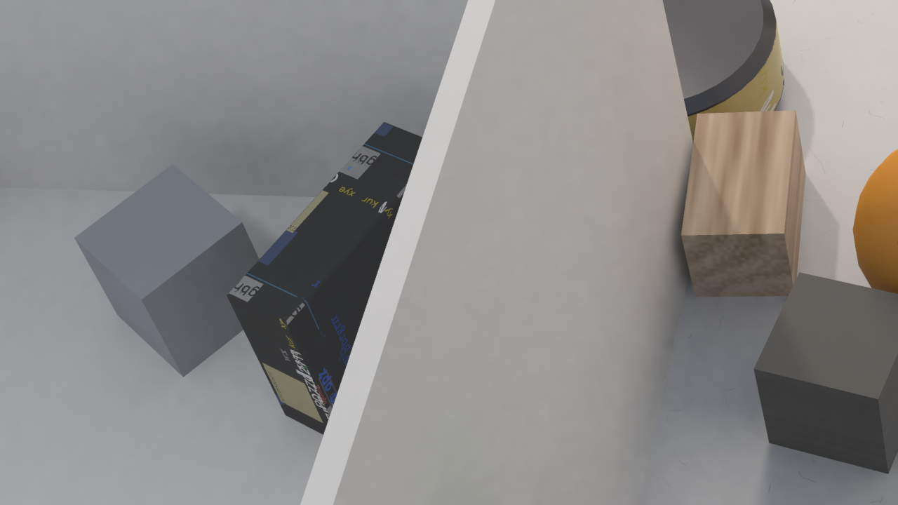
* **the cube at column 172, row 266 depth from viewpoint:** 0.733 metres
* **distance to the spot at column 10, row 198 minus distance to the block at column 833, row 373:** 0.193 metres
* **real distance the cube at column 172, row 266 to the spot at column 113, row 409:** 0.061 metres
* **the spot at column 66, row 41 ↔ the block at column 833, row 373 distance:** 0.304 metres
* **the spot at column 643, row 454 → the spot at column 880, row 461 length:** 0.075 metres
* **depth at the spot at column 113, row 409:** 0.757 metres
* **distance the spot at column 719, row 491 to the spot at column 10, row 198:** 0.323 metres
